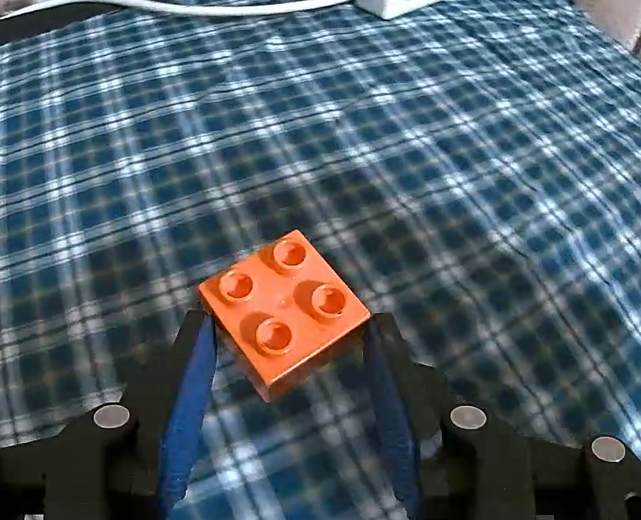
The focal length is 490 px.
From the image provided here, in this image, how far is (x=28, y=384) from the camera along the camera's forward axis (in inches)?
6.24

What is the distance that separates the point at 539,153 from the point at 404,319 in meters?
0.15

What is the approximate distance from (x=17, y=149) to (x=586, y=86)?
402 millimetres

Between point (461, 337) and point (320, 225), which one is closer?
point (461, 337)

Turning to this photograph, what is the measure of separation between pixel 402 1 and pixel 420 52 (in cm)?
6.0

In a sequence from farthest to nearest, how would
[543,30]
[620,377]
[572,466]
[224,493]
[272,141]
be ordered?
[543,30] > [272,141] > [620,377] > [224,493] > [572,466]

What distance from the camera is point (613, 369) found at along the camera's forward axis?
190 millimetres

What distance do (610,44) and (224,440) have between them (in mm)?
479

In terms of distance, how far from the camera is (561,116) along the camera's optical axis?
296 mm

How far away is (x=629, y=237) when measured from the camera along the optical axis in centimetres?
23.5

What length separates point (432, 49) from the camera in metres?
0.32

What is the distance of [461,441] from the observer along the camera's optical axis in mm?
78

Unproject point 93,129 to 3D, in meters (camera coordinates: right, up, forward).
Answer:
(-0.126, 0.070, 0.241)

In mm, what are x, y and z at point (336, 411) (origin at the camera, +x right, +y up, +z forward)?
(6, -55, 171)

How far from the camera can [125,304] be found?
0.19 metres

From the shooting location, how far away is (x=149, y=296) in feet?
0.62

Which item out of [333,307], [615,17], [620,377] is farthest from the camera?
[615,17]

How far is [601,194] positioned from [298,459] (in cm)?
22.1

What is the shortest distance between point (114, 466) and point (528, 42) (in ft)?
1.36

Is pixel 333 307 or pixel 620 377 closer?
pixel 333 307

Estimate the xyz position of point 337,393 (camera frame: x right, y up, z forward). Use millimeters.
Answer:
(7, -49, 175)

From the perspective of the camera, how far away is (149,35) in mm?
303
